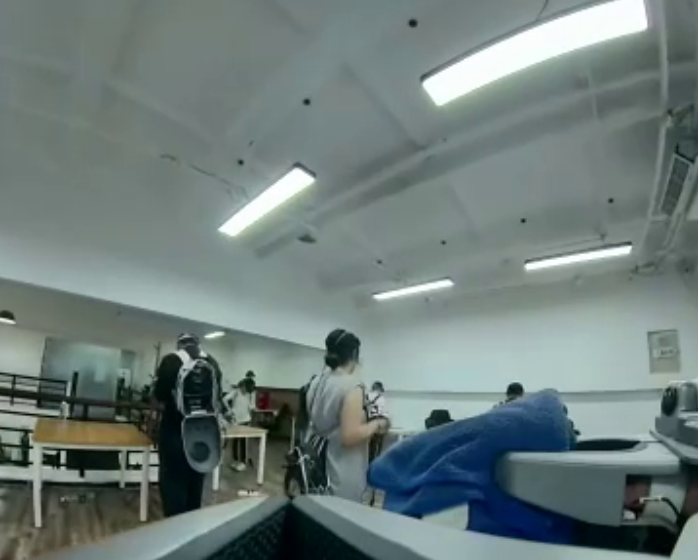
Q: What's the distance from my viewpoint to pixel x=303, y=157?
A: 3.01 m
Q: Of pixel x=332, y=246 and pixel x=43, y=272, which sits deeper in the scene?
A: pixel x=332, y=246
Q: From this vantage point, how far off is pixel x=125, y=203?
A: 2.97 m
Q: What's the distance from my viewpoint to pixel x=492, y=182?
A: 3.09 m
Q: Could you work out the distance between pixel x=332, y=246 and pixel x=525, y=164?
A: 2.65 m
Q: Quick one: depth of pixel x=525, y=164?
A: 2.82 m
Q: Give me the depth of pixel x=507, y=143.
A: 2.49 m
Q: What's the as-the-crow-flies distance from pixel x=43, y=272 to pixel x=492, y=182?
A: 4.78 m
